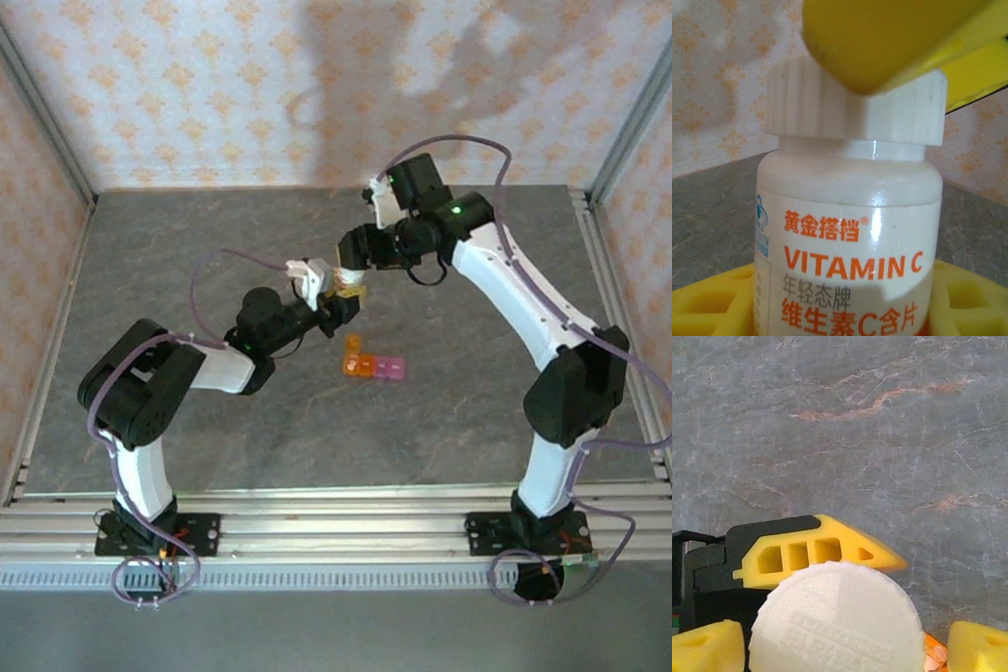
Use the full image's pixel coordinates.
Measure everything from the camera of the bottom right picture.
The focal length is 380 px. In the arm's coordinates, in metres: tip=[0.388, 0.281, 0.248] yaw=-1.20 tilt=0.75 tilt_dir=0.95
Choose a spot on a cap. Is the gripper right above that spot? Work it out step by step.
Cap: at (838, 646)
Going straight down, the gripper lands at: (845, 639)
Offset right in the picture ≈ 0.003 m
Offset up in the picture ≈ 0.000 m
Picture right, in the arm's axes = (cos(yaw), sin(yaw)) = (cos(-1.20), sin(-1.20)) = (0.362, -0.932)
Picture up, in the arm's axes = (-sin(yaw), cos(yaw)) = (0.932, 0.362)
Move = offset right × picture right + offset up × picture up = 0.003 × (0.362, -0.932) + 0.000 × (0.932, 0.362) = (0.001, -0.003) m
New position = tip + move = (0.388, 0.281) + (0.001, -0.003) = (0.389, 0.278) m
Distance to move = √(0.001² + (-0.003)²) = 0.003 m
Lined up (within 0.02 m)? 0.003 < 0.02, so yes
